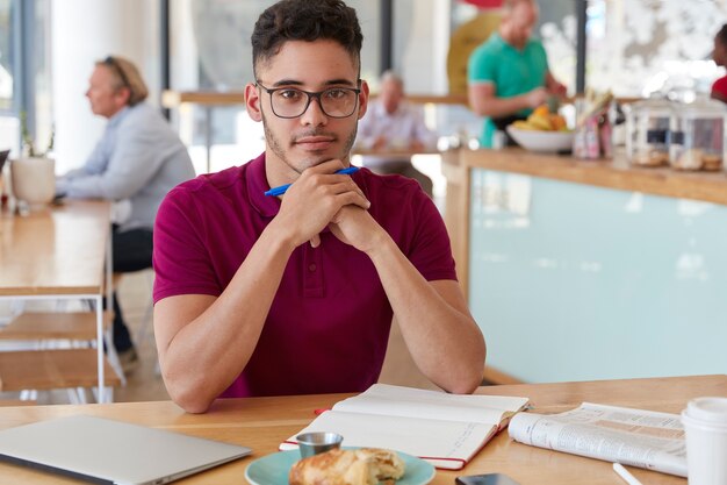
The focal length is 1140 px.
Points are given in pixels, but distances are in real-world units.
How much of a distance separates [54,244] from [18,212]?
81 cm

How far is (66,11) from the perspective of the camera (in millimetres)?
6965

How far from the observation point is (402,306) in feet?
5.55

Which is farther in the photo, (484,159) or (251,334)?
(484,159)

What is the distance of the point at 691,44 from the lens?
8695 millimetres

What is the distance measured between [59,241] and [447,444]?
2114 mm

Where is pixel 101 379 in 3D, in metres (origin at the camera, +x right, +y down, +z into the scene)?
(-0.61, 0.32, 2.66)

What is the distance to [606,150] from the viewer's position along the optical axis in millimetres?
3928

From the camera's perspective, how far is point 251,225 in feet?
5.85

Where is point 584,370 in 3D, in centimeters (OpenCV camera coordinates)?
(71, 41, 366)

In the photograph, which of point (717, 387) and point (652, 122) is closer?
point (717, 387)

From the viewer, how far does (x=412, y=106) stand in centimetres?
766

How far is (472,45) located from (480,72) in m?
3.85

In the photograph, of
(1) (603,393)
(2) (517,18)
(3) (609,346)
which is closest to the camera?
(1) (603,393)

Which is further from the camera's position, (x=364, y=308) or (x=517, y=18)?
(x=517, y=18)

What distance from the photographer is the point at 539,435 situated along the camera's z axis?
1.34 meters

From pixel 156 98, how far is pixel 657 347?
5558 mm

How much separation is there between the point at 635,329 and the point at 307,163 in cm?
195

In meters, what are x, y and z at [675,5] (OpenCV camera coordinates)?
(2.39, -1.82, 8.72)

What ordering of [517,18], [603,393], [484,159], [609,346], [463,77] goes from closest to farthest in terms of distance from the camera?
[603,393], [609,346], [484,159], [517,18], [463,77]

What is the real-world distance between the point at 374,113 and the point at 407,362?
120 inches

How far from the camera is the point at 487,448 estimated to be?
4.40 feet

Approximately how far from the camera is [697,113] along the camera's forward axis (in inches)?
134
